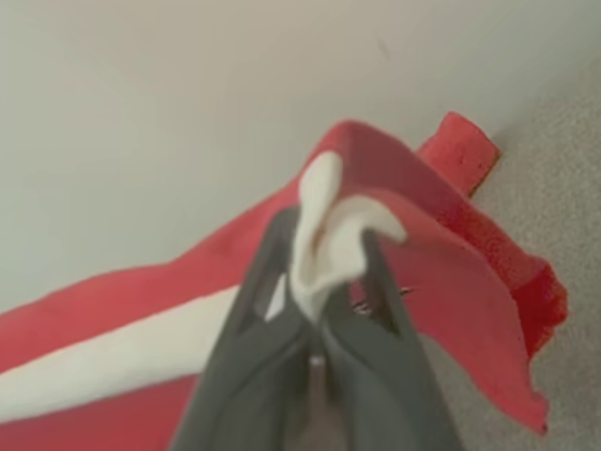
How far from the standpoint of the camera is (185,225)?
0.601 meters

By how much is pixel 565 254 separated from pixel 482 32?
0.246m

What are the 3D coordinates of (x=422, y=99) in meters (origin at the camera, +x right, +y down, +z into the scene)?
(0.085, -0.086, 0.484)

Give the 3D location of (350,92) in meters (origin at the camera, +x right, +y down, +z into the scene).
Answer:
(0.036, -0.091, 0.487)

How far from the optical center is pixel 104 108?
51.4cm

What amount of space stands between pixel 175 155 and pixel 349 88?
5.71 inches

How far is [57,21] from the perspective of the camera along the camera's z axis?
464 mm

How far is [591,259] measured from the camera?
0.225 metres

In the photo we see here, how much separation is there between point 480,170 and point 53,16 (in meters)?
0.302

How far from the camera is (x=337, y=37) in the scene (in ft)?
1.498

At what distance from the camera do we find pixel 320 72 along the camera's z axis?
47.6 cm

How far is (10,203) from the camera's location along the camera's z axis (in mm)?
593

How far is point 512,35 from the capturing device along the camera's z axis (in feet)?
1.451

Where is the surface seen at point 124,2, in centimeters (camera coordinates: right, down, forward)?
(-10.8, -13.9, 45.0)

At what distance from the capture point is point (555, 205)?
0.255m
